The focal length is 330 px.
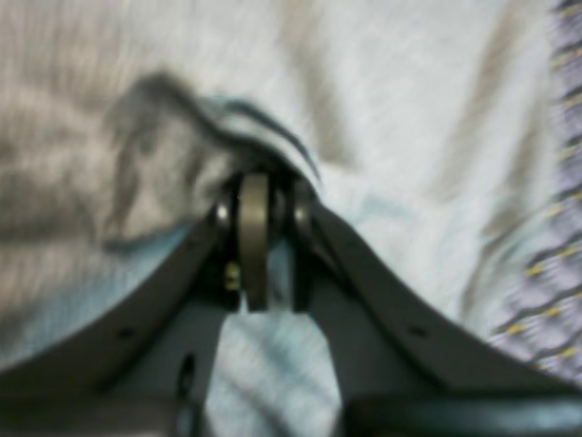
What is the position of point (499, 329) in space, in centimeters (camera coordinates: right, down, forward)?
(12.9, 6.9, 21.2)

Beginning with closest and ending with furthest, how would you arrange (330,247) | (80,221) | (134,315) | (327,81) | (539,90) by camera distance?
(134,315)
(330,247)
(80,221)
(327,81)
(539,90)

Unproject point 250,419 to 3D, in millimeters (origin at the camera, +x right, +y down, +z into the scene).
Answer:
(-20, 97, 159)

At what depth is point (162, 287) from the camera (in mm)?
68

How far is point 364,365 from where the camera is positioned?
6.9 centimetres

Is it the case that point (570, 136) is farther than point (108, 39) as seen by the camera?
Yes

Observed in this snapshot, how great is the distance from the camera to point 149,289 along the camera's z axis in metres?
0.067

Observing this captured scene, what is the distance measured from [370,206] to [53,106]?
5.96 inches

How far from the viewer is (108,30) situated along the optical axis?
13.8 centimetres

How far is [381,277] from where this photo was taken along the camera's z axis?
72 millimetres

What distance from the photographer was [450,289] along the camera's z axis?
195mm

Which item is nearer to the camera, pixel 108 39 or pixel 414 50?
pixel 108 39

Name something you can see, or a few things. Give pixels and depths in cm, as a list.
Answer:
- T-shirt [157,139]: 12.9 cm

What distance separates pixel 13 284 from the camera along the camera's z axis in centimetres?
11.7

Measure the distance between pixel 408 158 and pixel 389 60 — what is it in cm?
5.4

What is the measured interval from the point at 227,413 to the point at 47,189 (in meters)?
0.125

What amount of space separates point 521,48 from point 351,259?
0.221m

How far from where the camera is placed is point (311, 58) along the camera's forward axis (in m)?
0.168
